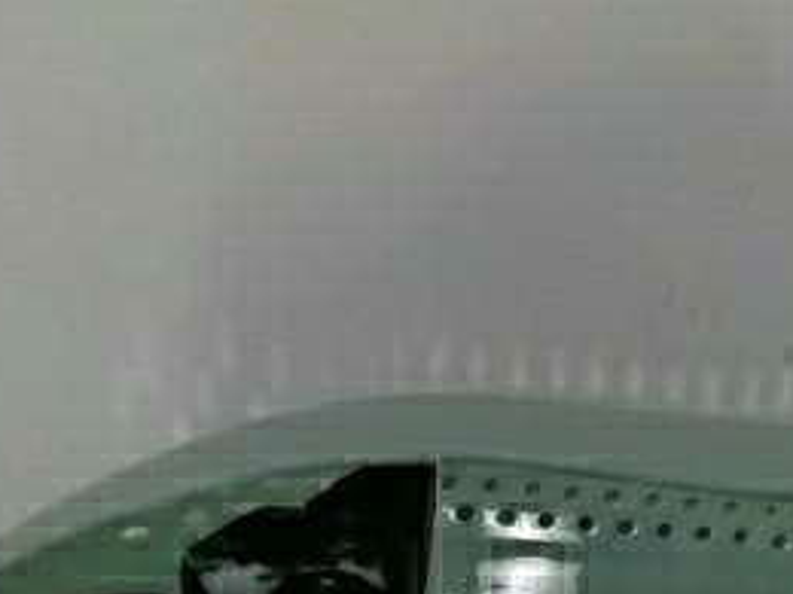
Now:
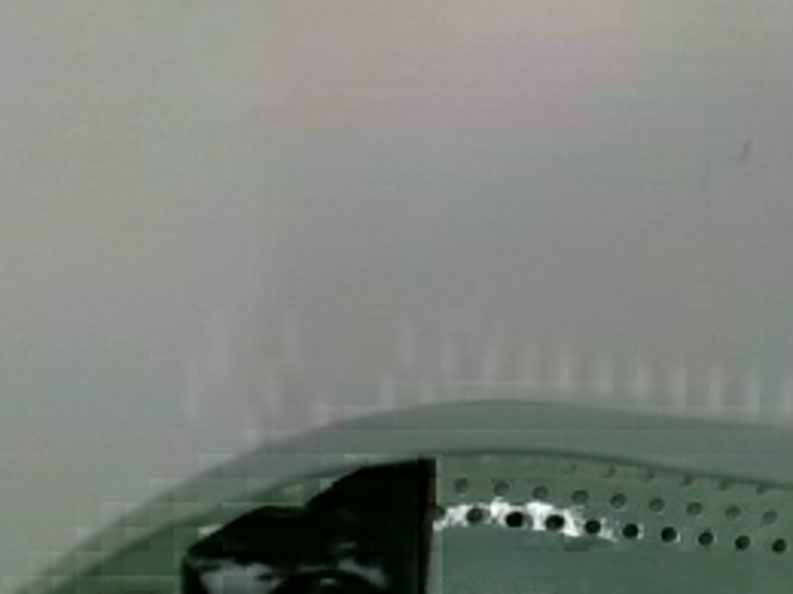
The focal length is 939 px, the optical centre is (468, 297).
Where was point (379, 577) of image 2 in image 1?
on the gripper
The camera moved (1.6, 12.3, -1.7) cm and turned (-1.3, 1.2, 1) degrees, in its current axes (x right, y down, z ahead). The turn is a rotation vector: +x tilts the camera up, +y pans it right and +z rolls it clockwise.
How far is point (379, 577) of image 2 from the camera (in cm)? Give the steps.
Match in image 1: it moves with the camera, so can't triangulate
Depth by eye ≈ 11.1 cm
